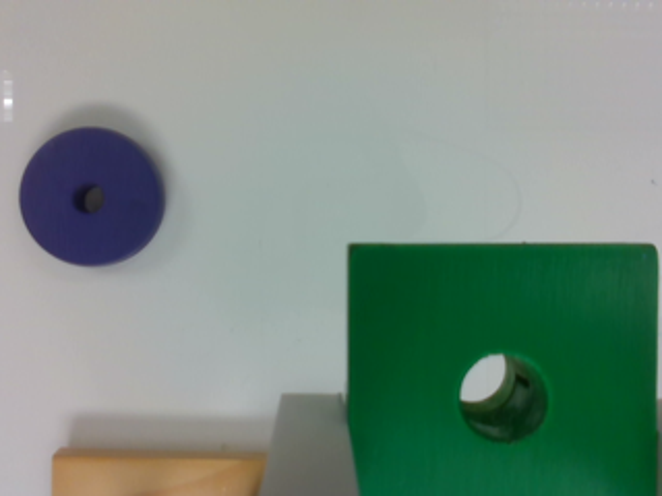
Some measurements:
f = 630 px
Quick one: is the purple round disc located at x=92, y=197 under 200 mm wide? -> Yes.
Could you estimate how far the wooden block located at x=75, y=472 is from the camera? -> 352 mm, roughly.
